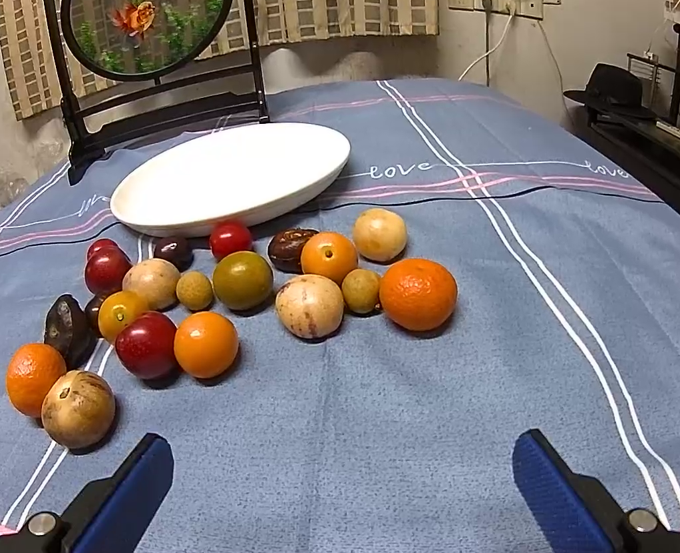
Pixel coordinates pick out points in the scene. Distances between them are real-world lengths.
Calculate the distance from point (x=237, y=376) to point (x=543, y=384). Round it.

16 centimetres

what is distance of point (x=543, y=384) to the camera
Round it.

19 centimetres

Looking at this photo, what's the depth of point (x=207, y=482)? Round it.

16 centimetres

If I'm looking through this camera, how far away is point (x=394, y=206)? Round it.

36 centimetres

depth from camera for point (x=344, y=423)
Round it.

18 centimetres

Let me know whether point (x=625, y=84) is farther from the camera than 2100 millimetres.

no

